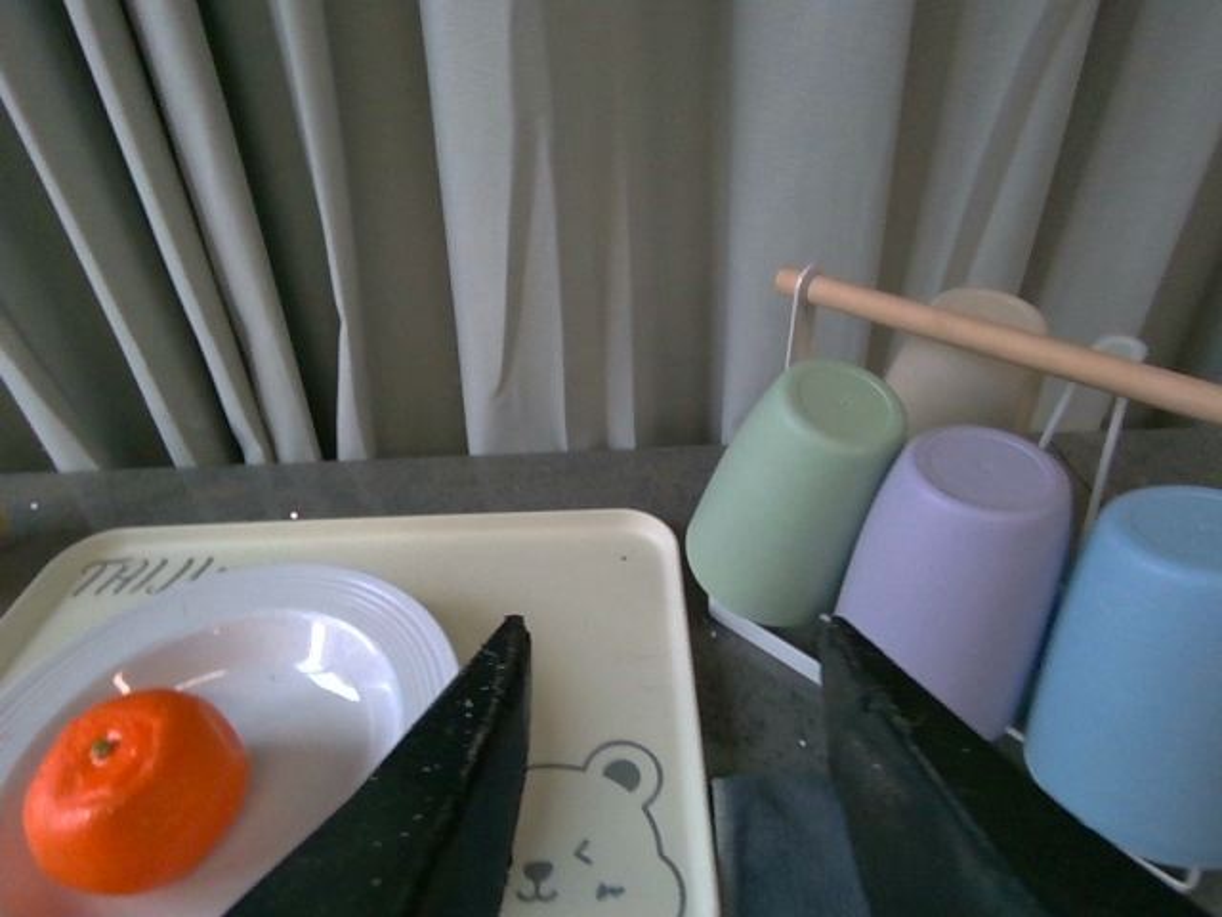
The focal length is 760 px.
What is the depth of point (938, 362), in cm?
32.9
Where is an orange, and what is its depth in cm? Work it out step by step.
Location: (138, 788)
Endpoints: (55, 743), (215, 841)
Size in the image = √((215 - 55)² + (841 - 743)²) = 188 px
Physical size ≈ 6.9 cm
Distance = focal length · physical size / size in the image = 760 · 6.9 / 188 = 27.9 cm
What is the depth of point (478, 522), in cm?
46.6
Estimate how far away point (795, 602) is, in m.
0.322
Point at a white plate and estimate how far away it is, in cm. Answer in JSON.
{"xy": [319, 660], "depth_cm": 38.0}
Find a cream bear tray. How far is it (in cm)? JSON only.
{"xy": [613, 822], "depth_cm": 31.3}
